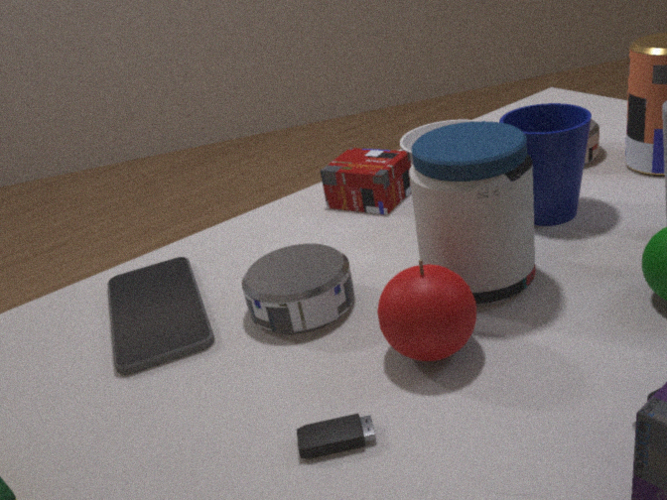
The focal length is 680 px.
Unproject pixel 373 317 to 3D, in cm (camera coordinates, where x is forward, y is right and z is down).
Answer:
(51.7, 3.0, 5.1)

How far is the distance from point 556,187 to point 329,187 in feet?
0.740

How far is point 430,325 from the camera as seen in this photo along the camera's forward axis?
1.397 feet

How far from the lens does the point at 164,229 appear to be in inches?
108.16

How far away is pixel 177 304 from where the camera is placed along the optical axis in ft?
1.863

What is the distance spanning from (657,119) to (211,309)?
1.420 ft

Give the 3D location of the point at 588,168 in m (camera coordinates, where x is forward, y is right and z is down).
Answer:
(0.685, 0.259, -0.083)

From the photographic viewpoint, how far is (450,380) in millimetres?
440

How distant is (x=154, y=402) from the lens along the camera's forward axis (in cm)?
47.4

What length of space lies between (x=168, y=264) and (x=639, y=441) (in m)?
0.449

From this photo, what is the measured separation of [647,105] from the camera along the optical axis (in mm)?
614

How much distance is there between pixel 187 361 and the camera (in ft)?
1.669

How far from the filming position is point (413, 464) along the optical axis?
38.4cm

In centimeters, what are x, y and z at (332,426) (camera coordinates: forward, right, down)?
(41.0, -0.1, 10.5)

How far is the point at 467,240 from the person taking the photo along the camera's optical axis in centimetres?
47.5

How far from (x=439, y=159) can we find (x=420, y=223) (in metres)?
0.057
